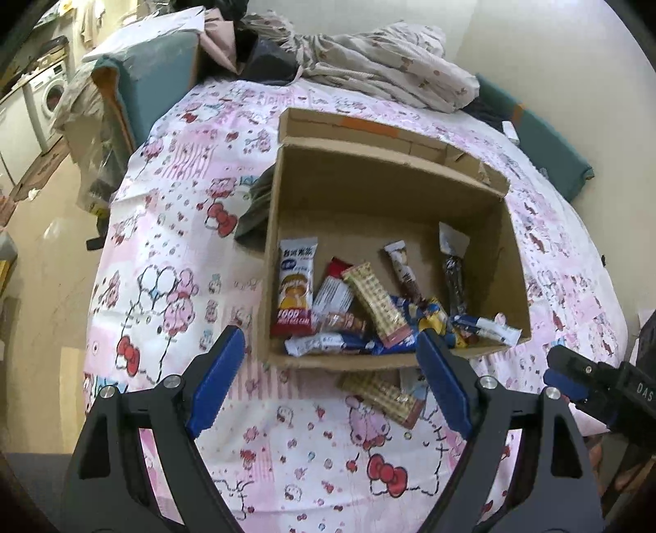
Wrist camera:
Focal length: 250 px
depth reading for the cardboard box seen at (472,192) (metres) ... 0.26
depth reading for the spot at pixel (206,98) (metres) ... 0.52
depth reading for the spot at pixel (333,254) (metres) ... 0.29
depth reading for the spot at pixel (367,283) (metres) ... 0.26
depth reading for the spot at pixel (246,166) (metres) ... 0.39
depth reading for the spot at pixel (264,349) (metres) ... 0.15
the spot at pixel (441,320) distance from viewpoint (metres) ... 0.24
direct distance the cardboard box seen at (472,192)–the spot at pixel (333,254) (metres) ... 0.18
